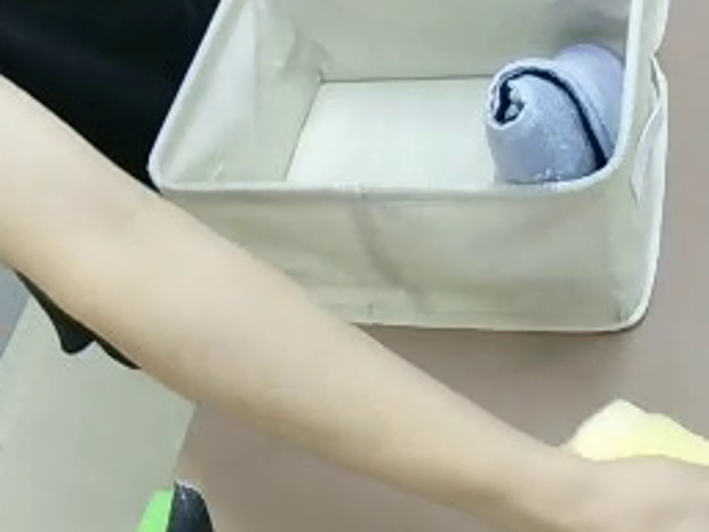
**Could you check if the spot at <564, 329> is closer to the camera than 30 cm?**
no

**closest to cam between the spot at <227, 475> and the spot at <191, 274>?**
spot at <191, 274>

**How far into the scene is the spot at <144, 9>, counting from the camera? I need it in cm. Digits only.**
71.7

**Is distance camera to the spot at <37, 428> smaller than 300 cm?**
yes

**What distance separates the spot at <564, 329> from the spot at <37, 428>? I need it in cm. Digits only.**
145.7

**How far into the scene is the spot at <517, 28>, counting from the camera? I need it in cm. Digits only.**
68.5

